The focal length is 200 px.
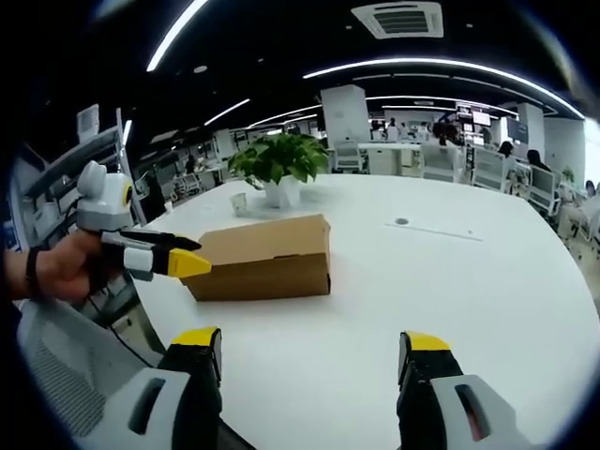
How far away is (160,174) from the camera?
171.41 inches

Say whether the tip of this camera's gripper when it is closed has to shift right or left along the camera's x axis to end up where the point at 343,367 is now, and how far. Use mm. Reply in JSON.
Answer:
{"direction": "right", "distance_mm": 32}

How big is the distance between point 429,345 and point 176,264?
0.696 ft

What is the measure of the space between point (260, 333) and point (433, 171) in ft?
8.401

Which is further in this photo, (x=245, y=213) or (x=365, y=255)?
(x=245, y=213)

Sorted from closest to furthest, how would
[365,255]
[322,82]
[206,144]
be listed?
[365,255]
[322,82]
[206,144]

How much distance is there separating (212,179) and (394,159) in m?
4.382

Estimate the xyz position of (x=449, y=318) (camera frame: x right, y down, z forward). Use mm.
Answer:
(217, 119, 234)

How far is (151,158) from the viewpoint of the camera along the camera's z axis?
4.021 m

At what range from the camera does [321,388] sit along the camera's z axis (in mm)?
193

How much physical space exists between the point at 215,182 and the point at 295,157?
488.3 cm

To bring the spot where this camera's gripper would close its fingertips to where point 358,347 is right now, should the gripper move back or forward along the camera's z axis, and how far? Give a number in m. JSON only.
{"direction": "forward", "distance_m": 0.109}

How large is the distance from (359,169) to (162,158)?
5.449m

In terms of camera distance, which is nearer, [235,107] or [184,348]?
[184,348]

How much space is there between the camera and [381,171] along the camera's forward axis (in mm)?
2911

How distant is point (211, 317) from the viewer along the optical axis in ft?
1.055

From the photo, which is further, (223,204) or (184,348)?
(223,204)

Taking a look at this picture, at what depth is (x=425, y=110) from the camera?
172.72 inches

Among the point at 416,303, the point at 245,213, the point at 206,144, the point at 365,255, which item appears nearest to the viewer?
the point at 416,303

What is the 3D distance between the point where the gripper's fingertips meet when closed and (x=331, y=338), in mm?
156

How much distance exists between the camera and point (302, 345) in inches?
10.06

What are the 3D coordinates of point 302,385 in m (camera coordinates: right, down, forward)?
(-0.009, 0.180, 0.199)

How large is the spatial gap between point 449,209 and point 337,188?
1.659 ft

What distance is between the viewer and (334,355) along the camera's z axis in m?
0.233

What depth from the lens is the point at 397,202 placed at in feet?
2.171

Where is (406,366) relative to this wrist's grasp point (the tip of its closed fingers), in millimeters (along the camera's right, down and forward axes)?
(35, 5, -55)

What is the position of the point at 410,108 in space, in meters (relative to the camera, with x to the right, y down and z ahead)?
(3.150, -4.169, 4.591)
